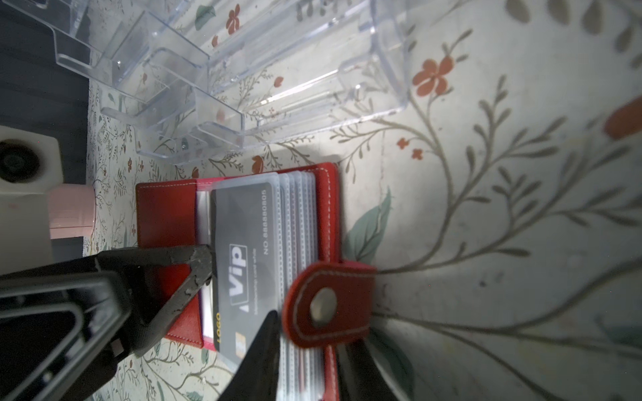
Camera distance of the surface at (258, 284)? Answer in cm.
Around 9.9 centimeters.
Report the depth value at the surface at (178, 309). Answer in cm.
Around 13.5 centimeters.
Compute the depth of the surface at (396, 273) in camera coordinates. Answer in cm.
Around 8.6 centimeters.
